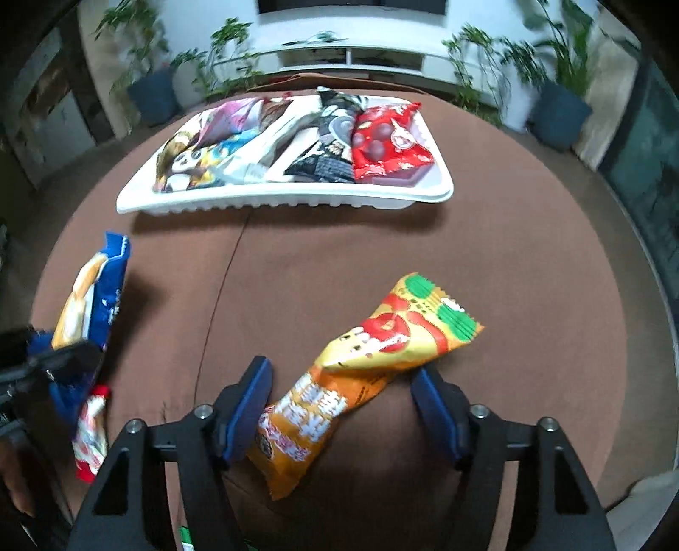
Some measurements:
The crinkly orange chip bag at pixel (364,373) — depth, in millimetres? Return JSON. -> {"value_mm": 105}
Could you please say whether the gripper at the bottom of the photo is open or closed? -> It is open.
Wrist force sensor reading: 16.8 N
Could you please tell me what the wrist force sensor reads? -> The wrist force sensor reads 16.8 N.
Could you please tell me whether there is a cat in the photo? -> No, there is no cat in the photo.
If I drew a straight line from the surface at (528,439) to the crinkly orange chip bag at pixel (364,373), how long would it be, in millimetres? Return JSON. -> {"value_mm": 72}
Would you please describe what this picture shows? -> A gripper is positioned around an orange and yellow snack packet on a round brown surface, with a white tray of colourful packets behind it and potted plants in the background.
